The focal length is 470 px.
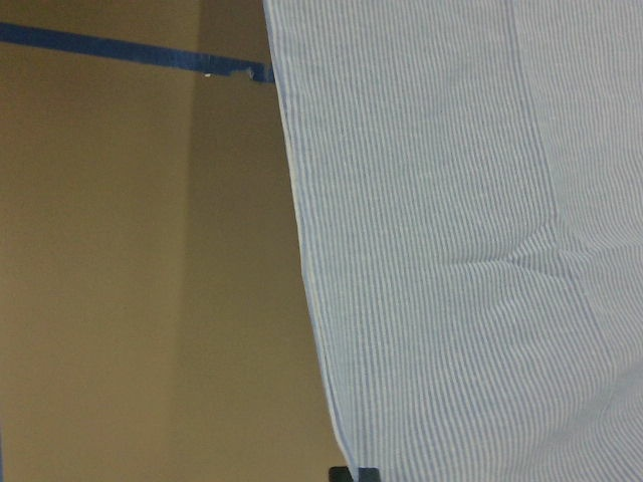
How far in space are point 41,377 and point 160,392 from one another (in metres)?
0.068

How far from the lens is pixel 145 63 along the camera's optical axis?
0.253 m

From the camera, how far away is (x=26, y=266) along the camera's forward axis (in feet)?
0.868

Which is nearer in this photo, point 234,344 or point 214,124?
point 214,124

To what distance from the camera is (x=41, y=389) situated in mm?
275

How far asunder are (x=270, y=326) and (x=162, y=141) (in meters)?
0.126

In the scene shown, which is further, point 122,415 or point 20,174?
point 122,415

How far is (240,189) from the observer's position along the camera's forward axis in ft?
0.894

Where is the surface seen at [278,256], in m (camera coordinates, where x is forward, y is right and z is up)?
(0.280, -0.026, -0.008)

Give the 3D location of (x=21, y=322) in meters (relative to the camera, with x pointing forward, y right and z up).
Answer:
(0.268, -0.173, -0.046)

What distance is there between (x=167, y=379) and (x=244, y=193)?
12.2 cm

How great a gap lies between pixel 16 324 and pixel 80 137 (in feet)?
0.376

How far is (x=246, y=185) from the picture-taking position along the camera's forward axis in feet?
0.893

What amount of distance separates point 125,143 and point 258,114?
3.00 inches

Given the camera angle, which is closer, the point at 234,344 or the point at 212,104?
the point at 212,104

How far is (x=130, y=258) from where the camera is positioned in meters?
0.272

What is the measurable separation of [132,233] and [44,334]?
0.078 m

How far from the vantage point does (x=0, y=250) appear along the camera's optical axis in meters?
0.262

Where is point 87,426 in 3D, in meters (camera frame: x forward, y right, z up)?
(0.282, -0.142, -0.111)

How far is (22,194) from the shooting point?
0.260 m

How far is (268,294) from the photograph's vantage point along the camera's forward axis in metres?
0.284
